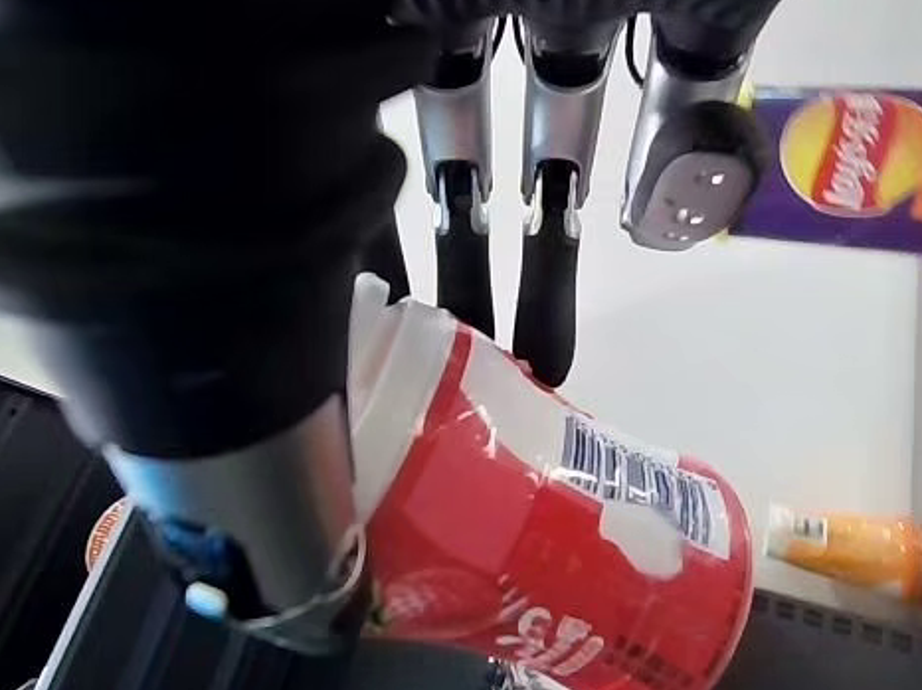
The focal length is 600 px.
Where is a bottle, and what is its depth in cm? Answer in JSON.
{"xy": [551, 544], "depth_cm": 10.1}
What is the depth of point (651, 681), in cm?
11.0
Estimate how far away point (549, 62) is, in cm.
13.1
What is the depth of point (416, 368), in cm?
10.0
